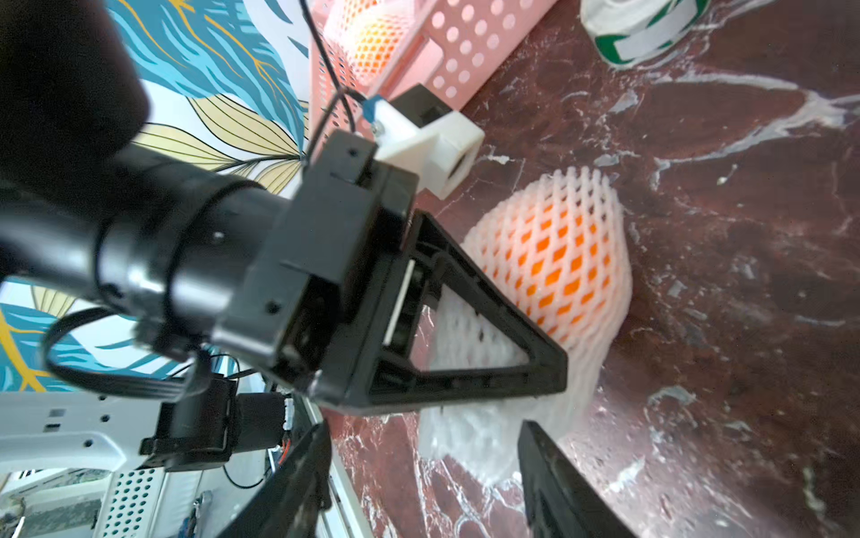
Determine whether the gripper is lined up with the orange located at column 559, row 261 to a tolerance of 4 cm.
no
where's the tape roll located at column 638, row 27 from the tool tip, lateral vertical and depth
10.6 cm to the right, 11.9 cm up, 12.2 cm forward
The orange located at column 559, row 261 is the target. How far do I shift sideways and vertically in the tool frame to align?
5.7 cm to the right, 3.2 cm up
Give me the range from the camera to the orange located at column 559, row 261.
12.8 cm
